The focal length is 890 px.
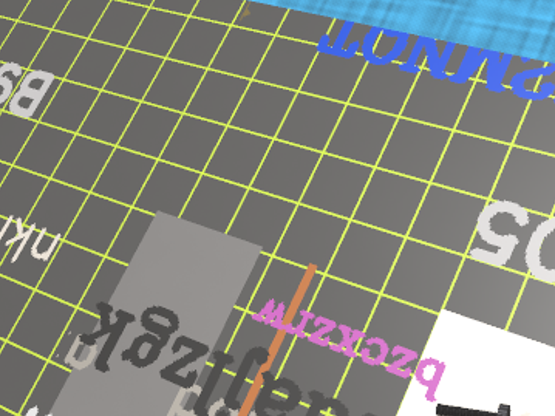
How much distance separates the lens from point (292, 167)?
357mm

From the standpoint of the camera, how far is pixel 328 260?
334mm

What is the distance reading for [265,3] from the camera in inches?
15.75

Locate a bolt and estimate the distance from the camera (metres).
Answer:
(480, 415), 0.284 metres

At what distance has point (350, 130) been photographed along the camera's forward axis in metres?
0.356

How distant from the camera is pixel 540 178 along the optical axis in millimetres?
318
